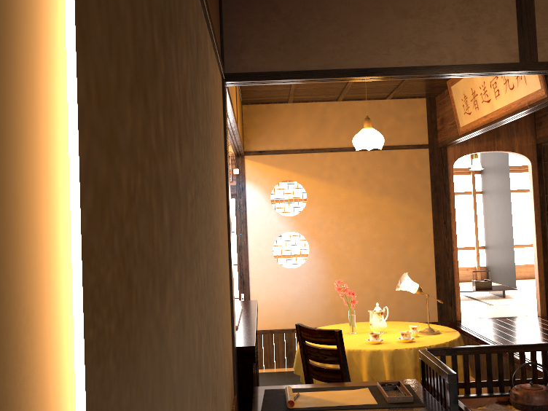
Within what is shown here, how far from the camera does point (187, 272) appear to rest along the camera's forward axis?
5.11 ft

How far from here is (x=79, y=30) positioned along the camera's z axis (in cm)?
67

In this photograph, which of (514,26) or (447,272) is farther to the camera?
(447,272)

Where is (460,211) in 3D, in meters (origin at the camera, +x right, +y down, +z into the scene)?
(4.60, 0.15, 15.96)

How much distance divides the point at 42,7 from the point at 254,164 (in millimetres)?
6692

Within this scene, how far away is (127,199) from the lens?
886 mm

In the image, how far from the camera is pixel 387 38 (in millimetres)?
3587

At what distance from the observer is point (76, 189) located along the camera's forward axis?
3.60m

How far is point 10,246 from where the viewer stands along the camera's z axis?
63 centimetres

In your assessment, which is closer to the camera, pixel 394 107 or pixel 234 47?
pixel 234 47

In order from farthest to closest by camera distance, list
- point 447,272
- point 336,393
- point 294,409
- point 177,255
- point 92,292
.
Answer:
point 447,272 → point 336,393 → point 294,409 → point 177,255 → point 92,292

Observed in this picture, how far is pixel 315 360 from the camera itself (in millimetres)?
4305

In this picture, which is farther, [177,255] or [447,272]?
[447,272]

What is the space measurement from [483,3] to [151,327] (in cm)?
320

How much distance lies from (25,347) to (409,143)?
712 cm

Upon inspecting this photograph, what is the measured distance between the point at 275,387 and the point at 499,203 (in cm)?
841

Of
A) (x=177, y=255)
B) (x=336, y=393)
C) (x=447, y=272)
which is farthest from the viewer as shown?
(x=447, y=272)

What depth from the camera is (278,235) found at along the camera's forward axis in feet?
24.4

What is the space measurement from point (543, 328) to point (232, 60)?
4.86 m

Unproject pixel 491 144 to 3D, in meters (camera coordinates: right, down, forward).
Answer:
(2.54, -0.71, 7.50)

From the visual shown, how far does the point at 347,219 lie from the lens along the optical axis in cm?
745

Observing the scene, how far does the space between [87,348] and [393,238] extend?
22.9 ft

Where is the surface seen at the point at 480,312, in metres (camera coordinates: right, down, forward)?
(2.56, 1.32, 8.02)
